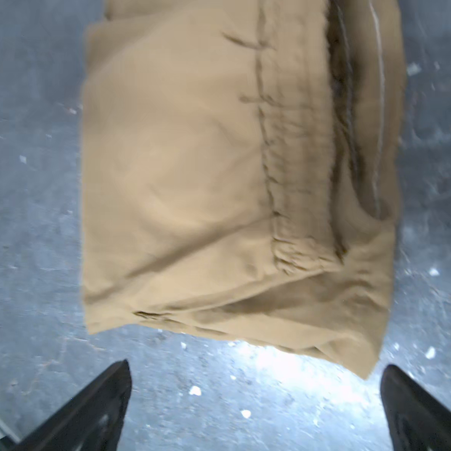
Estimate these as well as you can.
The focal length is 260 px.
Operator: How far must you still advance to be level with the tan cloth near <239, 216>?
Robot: 89mm
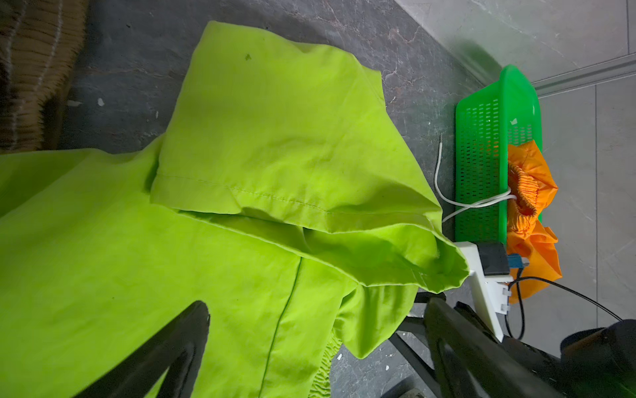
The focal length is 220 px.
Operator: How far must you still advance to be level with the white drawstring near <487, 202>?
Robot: 272mm
